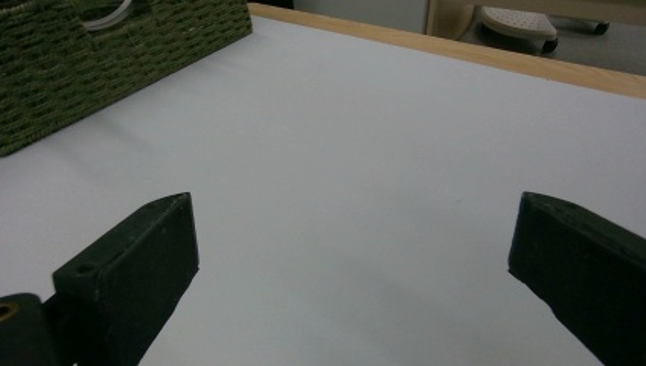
Query: Give the pixel coordinates of the basket.
Result: (92, 61)
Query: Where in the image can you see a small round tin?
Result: not in the image
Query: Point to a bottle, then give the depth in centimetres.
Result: not visible
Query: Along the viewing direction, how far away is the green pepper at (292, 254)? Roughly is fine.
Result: not in view
